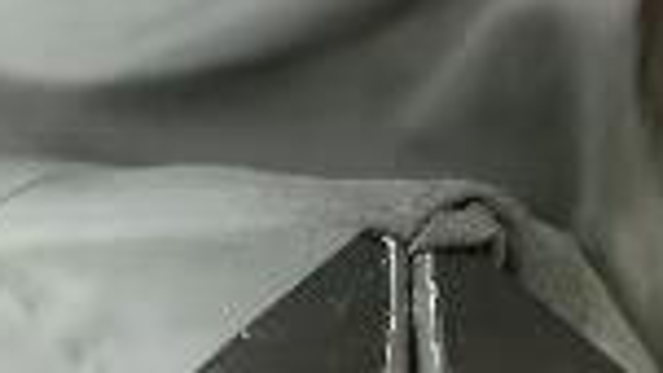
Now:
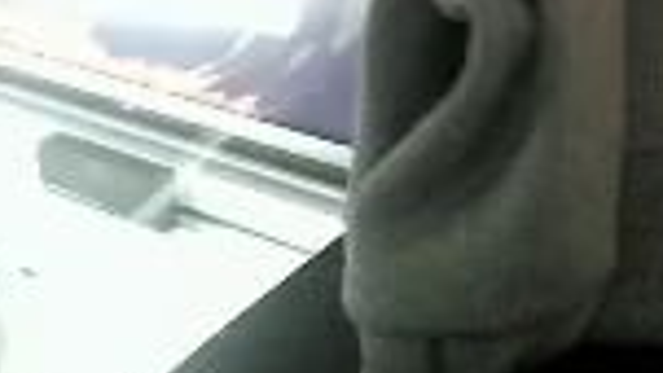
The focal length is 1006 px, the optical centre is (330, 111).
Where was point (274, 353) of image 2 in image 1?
on the gripper
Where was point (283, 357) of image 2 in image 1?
on the gripper
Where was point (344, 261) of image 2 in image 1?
on the gripper
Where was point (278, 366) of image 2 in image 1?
on the gripper
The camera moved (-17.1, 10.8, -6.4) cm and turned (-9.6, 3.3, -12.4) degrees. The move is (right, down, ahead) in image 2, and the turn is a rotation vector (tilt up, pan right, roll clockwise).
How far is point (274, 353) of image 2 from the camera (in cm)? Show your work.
In image 1: it moves with the camera, so can't triangulate
Depth ≈ 11.9 cm
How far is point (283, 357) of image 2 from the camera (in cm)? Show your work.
In image 1: it moves with the camera, so can't triangulate
Depth ≈ 11.8 cm
